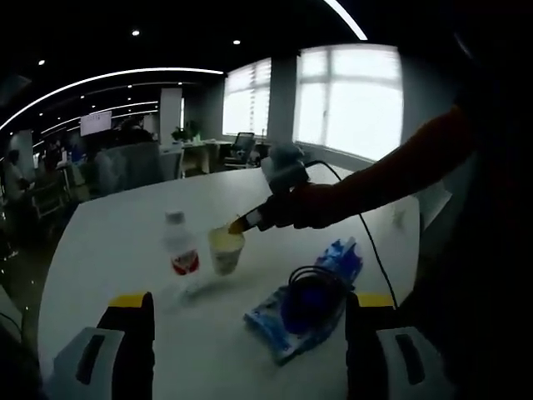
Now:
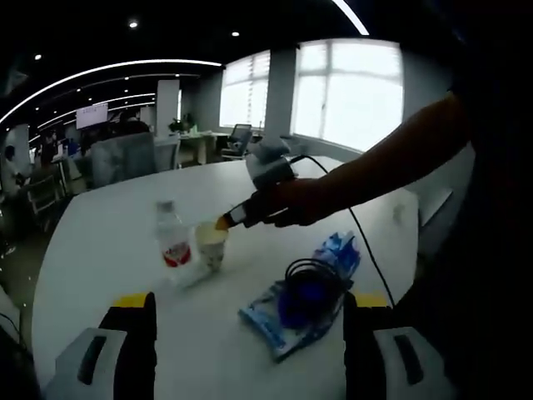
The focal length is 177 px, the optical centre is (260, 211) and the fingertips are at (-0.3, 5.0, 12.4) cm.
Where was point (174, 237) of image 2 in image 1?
[184, 245]
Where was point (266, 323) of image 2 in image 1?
[271, 327]
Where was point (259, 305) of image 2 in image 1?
[263, 310]
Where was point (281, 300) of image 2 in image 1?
[284, 305]
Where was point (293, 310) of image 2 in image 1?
[296, 315]
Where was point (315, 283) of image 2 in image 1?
[317, 289]
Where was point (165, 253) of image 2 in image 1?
[174, 261]
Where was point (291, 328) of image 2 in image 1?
[294, 333]
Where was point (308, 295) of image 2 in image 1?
[310, 300]
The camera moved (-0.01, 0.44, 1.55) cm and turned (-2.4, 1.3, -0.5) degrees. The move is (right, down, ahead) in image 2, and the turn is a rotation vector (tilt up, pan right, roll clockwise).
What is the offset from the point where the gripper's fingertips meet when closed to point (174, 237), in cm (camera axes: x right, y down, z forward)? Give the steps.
In image 1: (184, 245)
Lens distortion: small
Corrected for the turn = (184, 245) rotated by (2.4, -1.3, 0.5) degrees = (179, 237)
Parallax in x = 179 - 174 = 5 px, too small to triangulate
Depth by eye ≈ 24.6 cm
Right of the camera ≈ -13.2 cm
Down from the camera ≈ 4.1 cm
From the fingertips = (right, down, depth) - fingertips = (-13.2, 4.1, 24.6) - (-0.3, 5.0, 12.4) = (-12.9, -0.9, 12.2) cm
Between the fingers? no
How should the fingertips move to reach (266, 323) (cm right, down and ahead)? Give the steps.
In image 1: (271, 327)
Lens distortion: too large to triangulate
Depth by eye ≈ 24.4 cm
Right of the camera ≈ 1.1 cm
Down from the camera ≈ 18.2 cm
From the fingertips = (right, down, depth) - fingertips = (1.1, 18.2, 24.4) - (-0.3, 5.0, 12.4) = (1.4, 13.2, 12.0) cm
Between the fingers? no
